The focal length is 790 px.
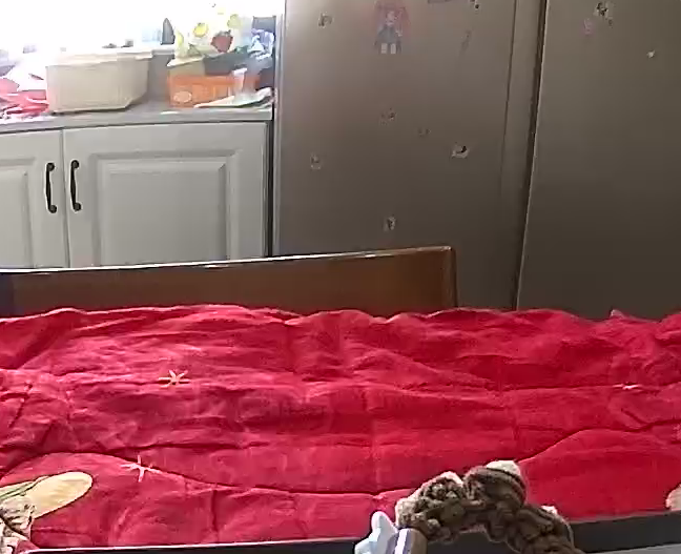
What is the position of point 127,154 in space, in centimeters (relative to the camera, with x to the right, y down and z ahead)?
(-45.8, -27.4, 164.3)

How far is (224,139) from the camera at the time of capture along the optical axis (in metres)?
1.65

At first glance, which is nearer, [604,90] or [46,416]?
[46,416]

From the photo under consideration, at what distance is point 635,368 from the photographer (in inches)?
19.54

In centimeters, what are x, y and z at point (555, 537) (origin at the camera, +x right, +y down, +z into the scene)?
(4.9, 5.9, 16.7)

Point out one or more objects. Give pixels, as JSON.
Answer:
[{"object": "brown braided rope ring", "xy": [506, 534]}]

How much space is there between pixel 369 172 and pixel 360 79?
0.536 feet

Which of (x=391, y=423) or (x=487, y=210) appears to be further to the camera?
(x=487, y=210)

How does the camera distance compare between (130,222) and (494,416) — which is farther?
(130,222)

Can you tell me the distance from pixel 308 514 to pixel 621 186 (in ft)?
3.95

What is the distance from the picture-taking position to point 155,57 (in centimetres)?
178.9

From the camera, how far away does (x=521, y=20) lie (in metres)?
1.28

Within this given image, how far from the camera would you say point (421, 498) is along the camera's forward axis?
0.17 metres

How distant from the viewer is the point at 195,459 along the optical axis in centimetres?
38.1

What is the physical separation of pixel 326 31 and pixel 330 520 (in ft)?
3.50

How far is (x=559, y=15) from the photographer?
1.28 m

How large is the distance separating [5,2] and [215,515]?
203.4 centimetres

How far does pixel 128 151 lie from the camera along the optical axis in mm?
1644
